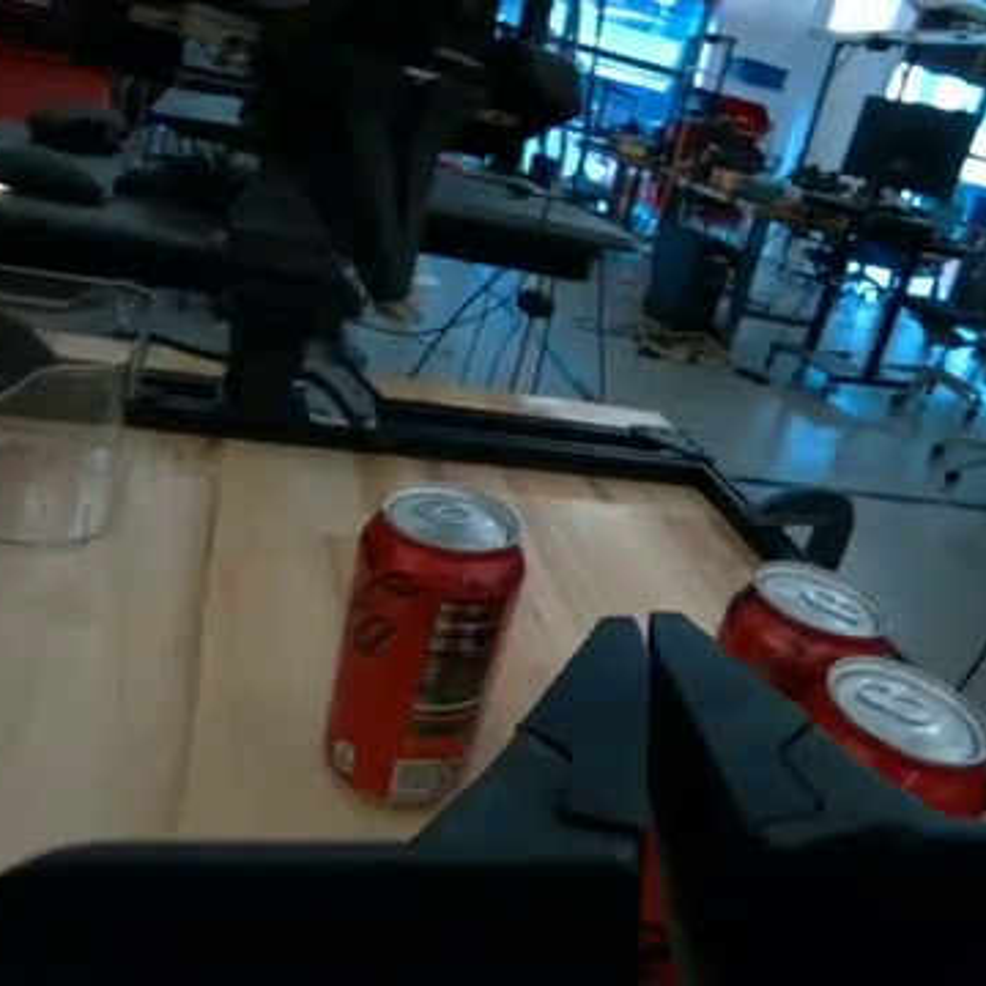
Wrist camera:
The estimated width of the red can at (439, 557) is 57 millimeters.
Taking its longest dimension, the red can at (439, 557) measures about 127 millimeters.
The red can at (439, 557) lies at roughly 322 millimeters from the camera.
